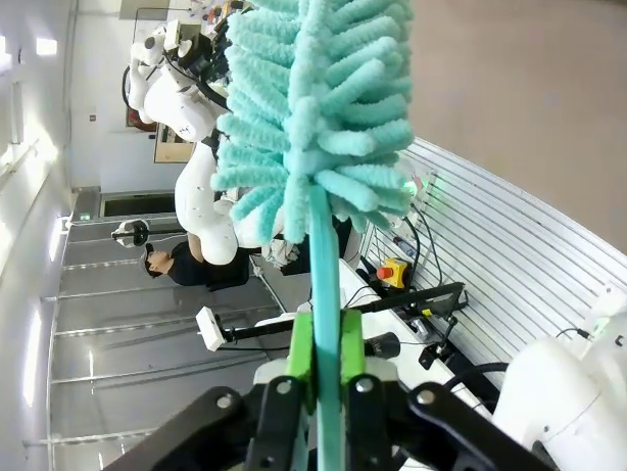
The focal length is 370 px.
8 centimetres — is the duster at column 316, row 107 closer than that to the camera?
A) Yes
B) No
B
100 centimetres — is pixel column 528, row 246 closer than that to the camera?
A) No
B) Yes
B
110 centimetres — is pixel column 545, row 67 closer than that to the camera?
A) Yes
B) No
A
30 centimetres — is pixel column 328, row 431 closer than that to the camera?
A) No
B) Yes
B
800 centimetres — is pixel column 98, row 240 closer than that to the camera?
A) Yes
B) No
A
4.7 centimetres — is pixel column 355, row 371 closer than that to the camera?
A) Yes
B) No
B
